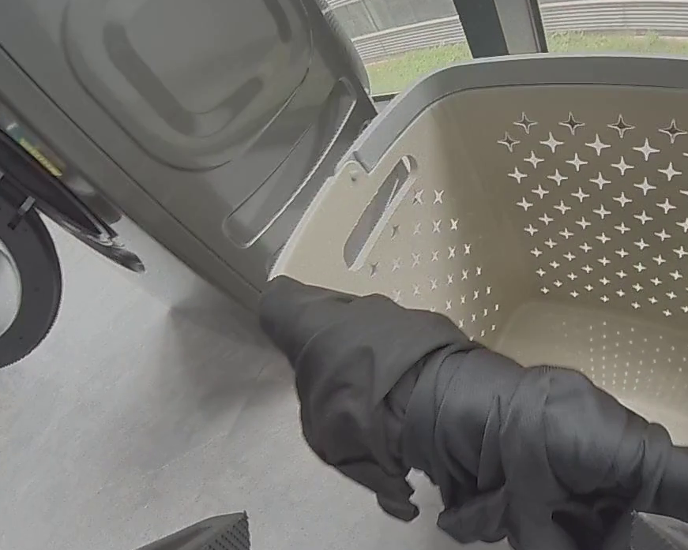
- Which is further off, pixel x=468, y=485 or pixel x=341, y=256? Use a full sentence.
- Between pixel x=341, y=256 and pixel x=468, y=485, the one that lies farther from the camera is pixel x=341, y=256.
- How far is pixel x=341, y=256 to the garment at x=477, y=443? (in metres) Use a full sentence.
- The distance of pixel x=341, y=256 from the garment at x=477, y=443 is about 0.179 m.
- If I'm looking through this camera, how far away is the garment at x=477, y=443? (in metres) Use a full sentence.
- The garment at x=477, y=443 lies at roughly 0.162 m from the camera.
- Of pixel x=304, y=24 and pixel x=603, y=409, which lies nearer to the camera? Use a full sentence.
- Checking pixel x=304, y=24 against pixel x=603, y=409, the one with less depth is pixel x=603, y=409.
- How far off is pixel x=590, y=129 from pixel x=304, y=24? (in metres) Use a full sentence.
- A straight line from pixel x=304, y=24 to pixel x=590, y=129 would be 0.402 m long.
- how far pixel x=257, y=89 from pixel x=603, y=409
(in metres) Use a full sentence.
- The distance of pixel x=257, y=89 from pixel x=603, y=409 is about 0.491 m.
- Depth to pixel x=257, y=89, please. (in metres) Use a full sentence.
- The distance between the lens and pixel x=257, y=89 is 0.484 m.
